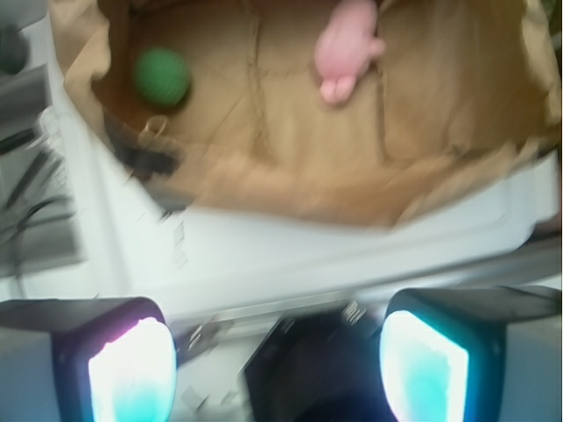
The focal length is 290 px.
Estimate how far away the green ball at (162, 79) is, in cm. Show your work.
Actual size: about 4.6 cm
Opposite edges: (162, 48), (162, 106)
Size in the image = 106 - 48 = 58 px
Distance = focal length * actual size / size in the image = 290 * 4.6 / 58 = 23.0 cm
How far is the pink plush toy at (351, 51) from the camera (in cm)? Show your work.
Actual size: about 4.5 cm
Opposite edges: (324, 31), (369, 65)
Size in the image = sqrt((369 - 324)^2 + (65 - 31)^2) = 56 px
Distance = focal length * actual size / size in the image = 290 * 4.5 / 56 = 23.3 cm
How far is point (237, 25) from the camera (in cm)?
24.4
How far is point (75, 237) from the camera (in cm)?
23.9
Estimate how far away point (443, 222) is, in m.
0.24
